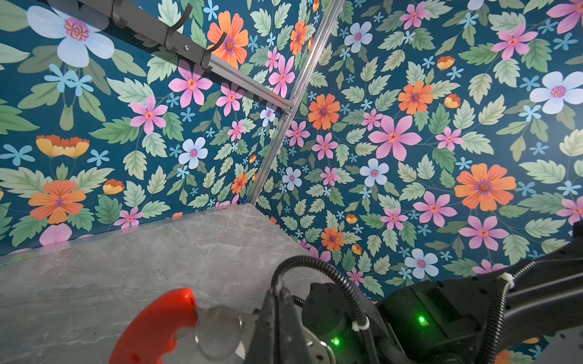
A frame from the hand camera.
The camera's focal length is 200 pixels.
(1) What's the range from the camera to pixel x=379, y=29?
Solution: 0.645 m
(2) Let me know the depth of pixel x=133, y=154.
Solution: 0.432 m
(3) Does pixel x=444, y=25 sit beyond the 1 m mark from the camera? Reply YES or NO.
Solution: NO
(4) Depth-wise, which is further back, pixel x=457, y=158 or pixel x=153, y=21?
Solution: Pixel x=457, y=158
